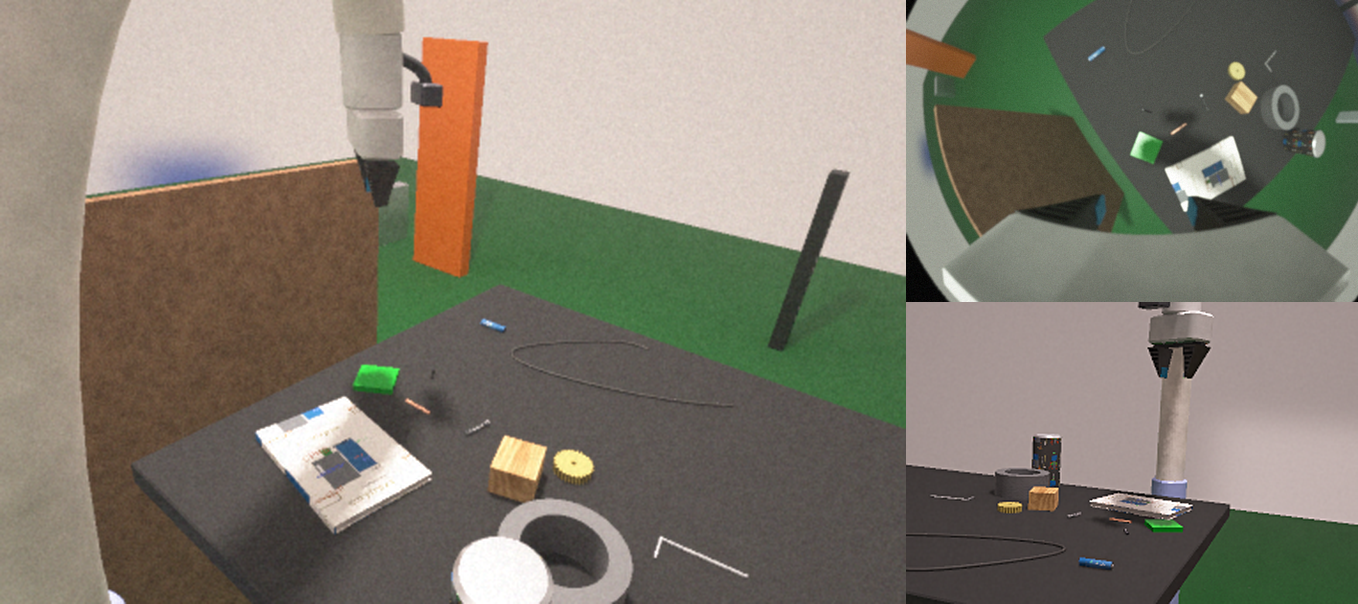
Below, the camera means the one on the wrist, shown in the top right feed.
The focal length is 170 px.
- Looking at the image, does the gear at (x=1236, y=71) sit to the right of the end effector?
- yep
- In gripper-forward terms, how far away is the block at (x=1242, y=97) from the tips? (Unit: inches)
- approximately 9.0 in
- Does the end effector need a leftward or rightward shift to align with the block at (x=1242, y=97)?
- right
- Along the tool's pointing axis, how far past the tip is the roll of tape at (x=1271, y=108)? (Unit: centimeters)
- approximately 21.6 cm
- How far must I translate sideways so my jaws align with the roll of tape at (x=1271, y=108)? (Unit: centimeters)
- 29.7 cm right
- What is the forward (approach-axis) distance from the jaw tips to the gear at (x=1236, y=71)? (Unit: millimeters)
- approximately 263 mm
